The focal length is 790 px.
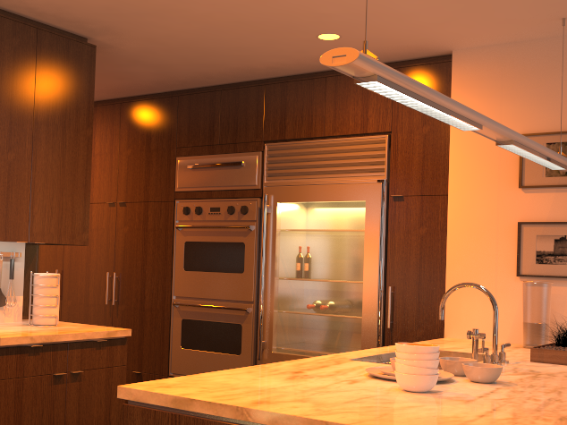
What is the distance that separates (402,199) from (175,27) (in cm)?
171

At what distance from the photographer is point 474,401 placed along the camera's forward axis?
94.4 inches

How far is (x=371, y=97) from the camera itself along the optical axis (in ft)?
16.7

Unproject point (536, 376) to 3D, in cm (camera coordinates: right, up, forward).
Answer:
(95, -62, 306)

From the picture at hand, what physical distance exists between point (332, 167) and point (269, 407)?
10.5 feet

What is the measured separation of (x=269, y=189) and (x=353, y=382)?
9.35ft

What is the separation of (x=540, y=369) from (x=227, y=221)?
9.21 ft

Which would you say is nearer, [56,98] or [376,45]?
[56,98]

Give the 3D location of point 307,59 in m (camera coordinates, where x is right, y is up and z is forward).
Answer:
(0.14, 0.96, 5.03)

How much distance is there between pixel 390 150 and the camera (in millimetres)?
5372

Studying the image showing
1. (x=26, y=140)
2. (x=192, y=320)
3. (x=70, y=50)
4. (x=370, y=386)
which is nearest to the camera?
(x=370, y=386)

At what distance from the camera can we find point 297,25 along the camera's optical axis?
433cm

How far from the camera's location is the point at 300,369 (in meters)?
2.96

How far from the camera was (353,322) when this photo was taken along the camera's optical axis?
5023 mm

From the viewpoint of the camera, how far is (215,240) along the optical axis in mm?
5643

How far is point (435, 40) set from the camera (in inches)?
180

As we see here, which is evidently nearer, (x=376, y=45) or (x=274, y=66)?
(x=376, y=45)

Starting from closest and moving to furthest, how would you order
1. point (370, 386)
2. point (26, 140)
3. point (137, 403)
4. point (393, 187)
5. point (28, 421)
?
point (137, 403), point (370, 386), point (28, 421), point (26, 140), point (393, 187)

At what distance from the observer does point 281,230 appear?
5.36 m

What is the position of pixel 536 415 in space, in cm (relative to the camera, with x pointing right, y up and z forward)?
(69, -56, 220)

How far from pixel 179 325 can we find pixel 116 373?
4.93 feet

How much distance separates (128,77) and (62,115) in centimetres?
127
